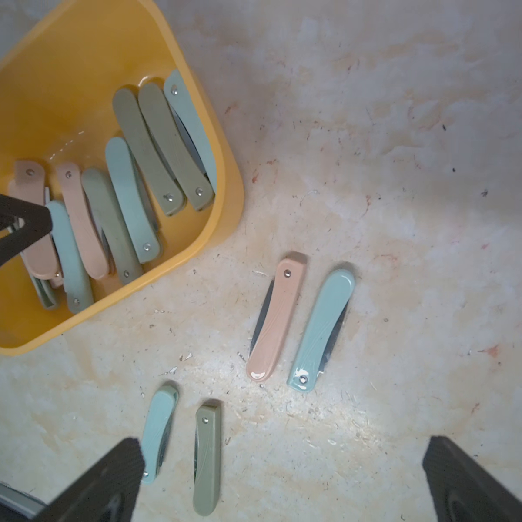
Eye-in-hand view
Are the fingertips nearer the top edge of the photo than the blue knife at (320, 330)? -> No.
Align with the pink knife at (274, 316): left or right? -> Left.
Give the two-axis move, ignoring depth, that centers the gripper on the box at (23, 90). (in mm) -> 188 mm left, 105 mm up.
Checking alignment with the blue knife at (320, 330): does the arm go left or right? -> Right.
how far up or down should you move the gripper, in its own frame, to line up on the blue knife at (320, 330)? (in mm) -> 47 mm down.
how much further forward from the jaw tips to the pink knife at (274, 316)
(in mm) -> 130 mm.
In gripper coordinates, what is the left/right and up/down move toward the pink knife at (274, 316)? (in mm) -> 12 mm left, 42 mm down.
